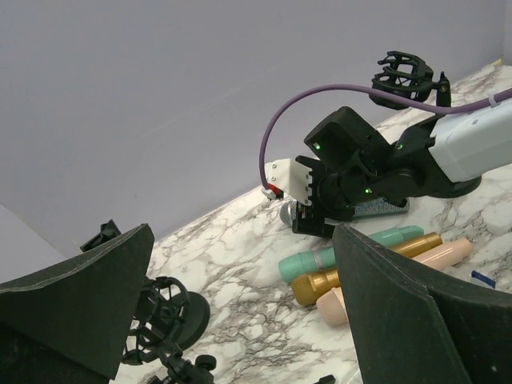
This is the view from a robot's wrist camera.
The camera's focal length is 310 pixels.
Left or right: which way must the jaws travel to line up with the green microphone?
Answer:
The answer is right.
What is the projected distance from the fingertips to the green microphone along the approach direction, in mm?
Answer:
About 160 millimetres, forward only.
